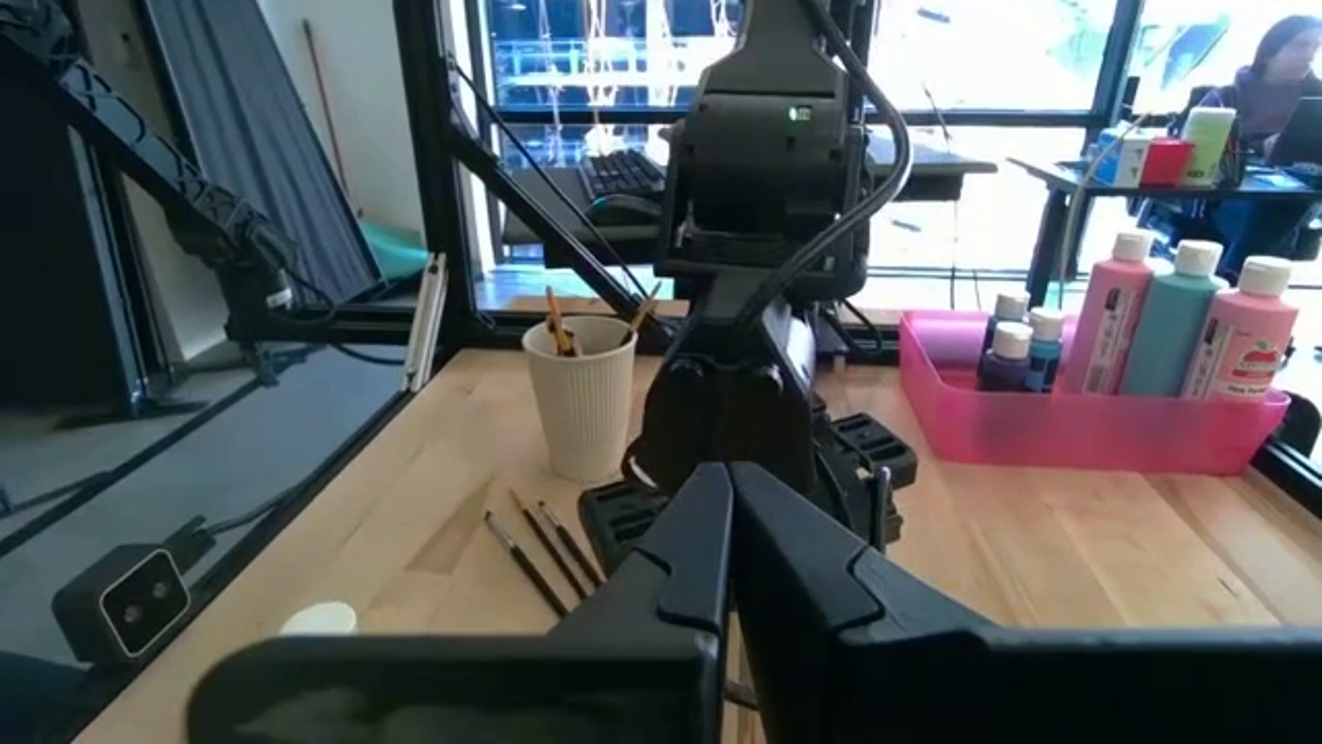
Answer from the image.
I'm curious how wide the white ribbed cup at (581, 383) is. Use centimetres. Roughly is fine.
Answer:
I'd put it at 7 centimetres.
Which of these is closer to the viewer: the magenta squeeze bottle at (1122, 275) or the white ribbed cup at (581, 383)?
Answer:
That would be the white ribbed cup.
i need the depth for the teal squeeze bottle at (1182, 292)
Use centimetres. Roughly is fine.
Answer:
Looks like 51 centimetres.
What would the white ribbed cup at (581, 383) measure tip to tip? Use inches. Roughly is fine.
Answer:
5 inches or so.
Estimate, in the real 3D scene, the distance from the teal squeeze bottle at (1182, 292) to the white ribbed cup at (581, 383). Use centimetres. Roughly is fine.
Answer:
The distance is about 46 centimetres.
